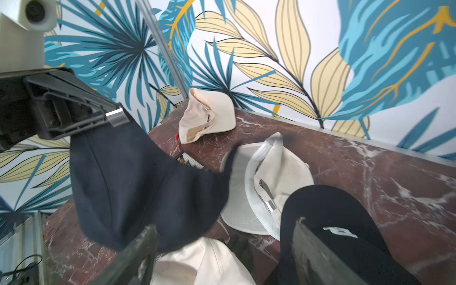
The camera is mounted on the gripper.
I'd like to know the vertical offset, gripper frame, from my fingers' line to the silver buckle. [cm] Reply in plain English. On the wrist cam picture, the silver buckle is away from where the fingers aim, vertically, by 2.5cm up.
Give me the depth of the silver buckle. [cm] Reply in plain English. The silver buckle is at a depth of 18.7cm.
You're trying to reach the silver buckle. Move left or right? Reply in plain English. The lateral correction needed for the silver buckle is to the left.
